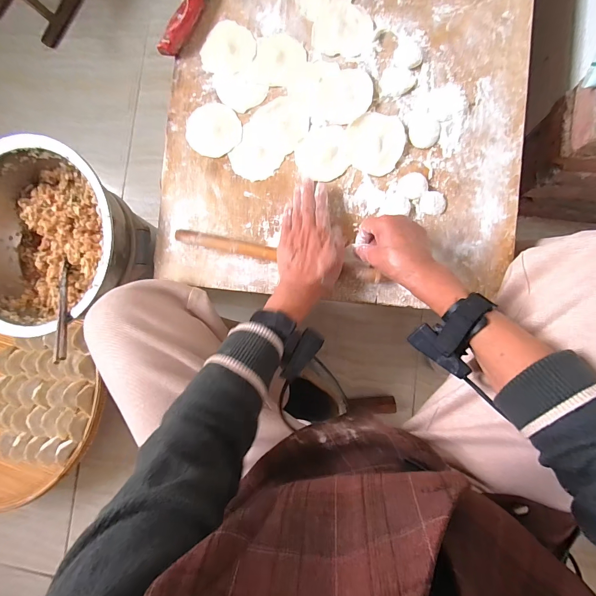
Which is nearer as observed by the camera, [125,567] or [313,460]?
[125,567]

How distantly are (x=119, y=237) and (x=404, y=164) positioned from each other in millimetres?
451

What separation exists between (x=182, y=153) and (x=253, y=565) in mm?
524

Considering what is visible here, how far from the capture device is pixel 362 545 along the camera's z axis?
0.198 meters

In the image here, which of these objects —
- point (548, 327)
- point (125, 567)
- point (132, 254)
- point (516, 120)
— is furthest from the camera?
point (132, 254)

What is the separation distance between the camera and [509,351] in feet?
1.016

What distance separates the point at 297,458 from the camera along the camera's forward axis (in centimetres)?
35.8

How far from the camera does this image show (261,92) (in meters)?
0.507

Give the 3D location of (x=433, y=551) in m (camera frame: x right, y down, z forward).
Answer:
(0.071, 0.132, 0.173)

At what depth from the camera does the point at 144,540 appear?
0.195 metres

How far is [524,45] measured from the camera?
469 mm

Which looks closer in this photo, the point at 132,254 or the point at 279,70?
the point at 279,70

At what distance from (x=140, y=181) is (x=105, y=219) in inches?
20.86

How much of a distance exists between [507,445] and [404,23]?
577 millimetres

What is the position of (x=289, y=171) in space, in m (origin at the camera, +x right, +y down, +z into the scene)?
(-0.013, -0.190, 0.497)

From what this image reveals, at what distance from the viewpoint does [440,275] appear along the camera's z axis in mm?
361

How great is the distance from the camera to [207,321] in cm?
49.0

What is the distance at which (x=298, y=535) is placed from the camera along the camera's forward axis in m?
0.214

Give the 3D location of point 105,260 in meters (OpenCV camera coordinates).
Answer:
(-0.276, -0.053, 0.476)

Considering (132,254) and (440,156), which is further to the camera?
(132,254)

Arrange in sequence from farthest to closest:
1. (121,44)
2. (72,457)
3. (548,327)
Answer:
1. (121,44)
2. (72,457)
3. (548,327)

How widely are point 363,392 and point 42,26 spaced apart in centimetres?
131.9

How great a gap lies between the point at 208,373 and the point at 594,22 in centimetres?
75.0
